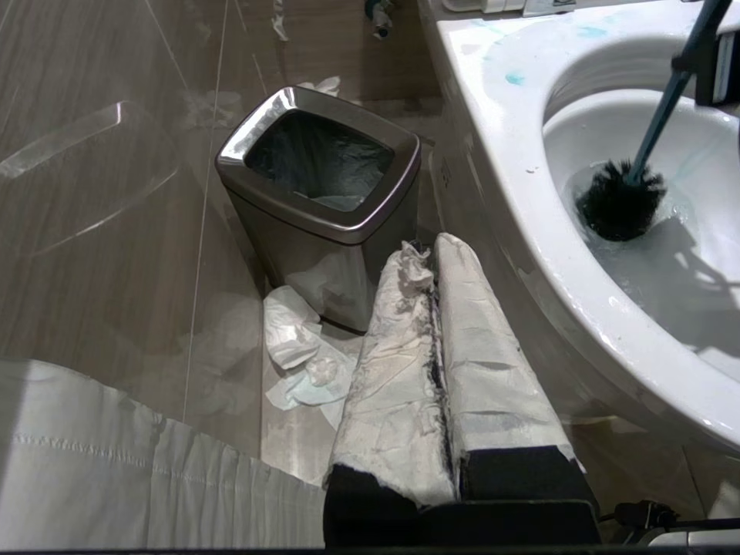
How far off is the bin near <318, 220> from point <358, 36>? 0.579 m
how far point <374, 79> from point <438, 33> 0.547 m
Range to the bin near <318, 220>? 0.614 m
